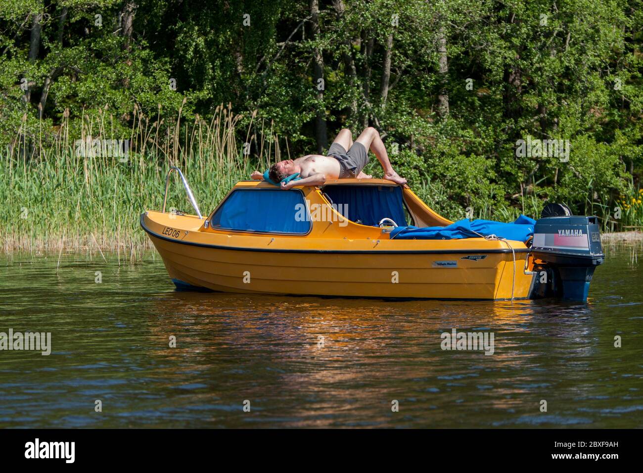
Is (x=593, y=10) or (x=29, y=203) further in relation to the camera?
(x=593, y=10)

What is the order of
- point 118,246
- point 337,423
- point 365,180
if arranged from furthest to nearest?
point 118,246 > point 365,180 > point 337,423

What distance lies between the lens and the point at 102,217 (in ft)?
98.5

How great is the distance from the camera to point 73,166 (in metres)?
30.4

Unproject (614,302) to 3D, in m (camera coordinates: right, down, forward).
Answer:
(3.08, 0.69, 19.54)

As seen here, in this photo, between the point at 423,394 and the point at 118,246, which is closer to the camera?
the point at 423,394

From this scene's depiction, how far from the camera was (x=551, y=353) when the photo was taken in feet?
46.8

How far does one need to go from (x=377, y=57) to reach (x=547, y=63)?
500cm

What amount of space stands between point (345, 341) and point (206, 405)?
13.0 ft

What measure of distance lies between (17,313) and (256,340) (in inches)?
155

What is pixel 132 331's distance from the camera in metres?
16.4

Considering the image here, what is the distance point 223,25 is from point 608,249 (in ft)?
41.3

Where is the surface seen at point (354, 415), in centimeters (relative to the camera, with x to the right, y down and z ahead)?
(20, 106, 1094)

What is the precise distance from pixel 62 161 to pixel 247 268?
10398 mm

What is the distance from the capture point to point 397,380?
1252cm

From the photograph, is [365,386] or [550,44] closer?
[365,386]

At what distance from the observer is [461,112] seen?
44456 millimetres

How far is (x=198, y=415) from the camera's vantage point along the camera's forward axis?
432 inches

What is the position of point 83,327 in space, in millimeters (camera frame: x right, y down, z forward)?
(-2150, 826, 16768)

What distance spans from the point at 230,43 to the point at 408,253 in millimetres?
24323

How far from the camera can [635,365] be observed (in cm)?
1347

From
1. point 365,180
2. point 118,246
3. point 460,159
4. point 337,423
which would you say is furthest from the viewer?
point 460,159

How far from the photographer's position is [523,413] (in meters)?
11.0
